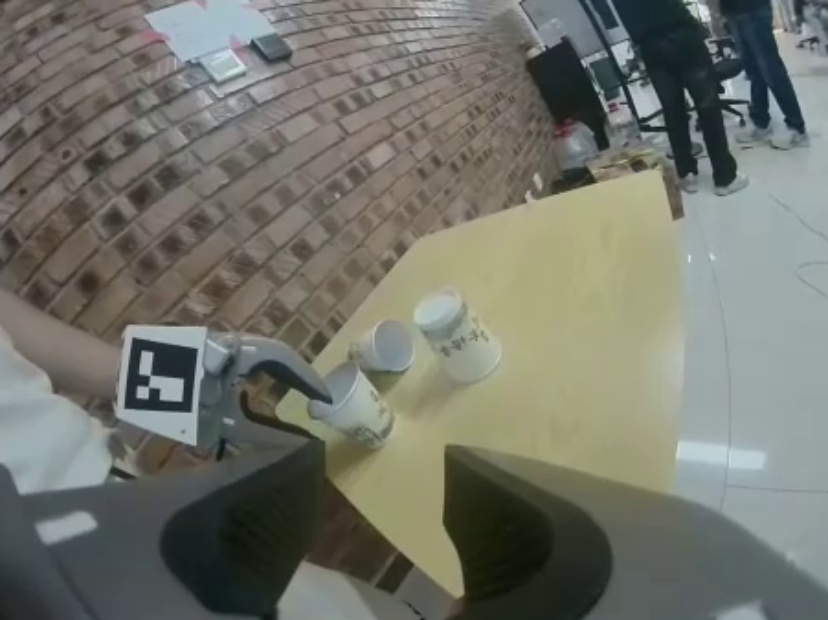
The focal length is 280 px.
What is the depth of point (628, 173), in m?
1.071
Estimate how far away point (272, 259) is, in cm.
57.6
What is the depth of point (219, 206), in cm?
50.8
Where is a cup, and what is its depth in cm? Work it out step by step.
Position in the image: (469, 351)
Edge pixels: (435, 353), (476, 319)
Size in pixels = √((476 - 435)² + (353 - 319)²) = 53 px
Real size ≈ 5.5 cm
Depth = focal length · real size / size in pixels = 280 · 5.5 / 53 = 29.1 cm
